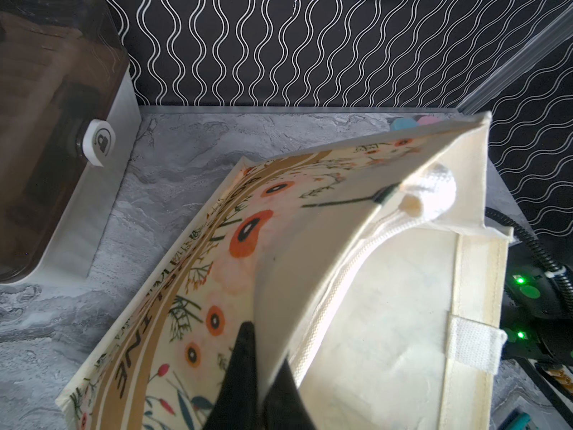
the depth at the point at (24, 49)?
8 in

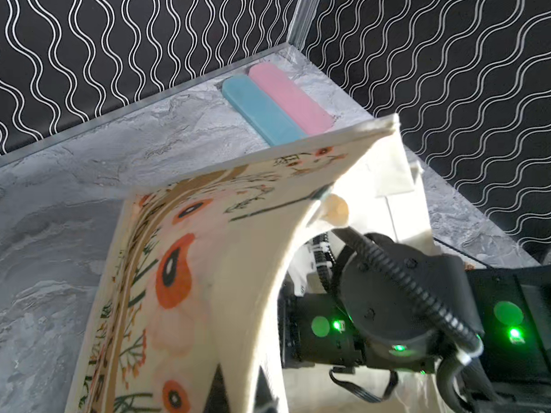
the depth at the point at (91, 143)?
19 in

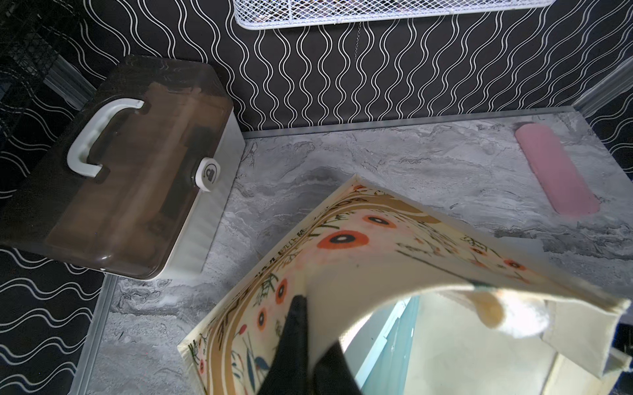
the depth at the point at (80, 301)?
17 in

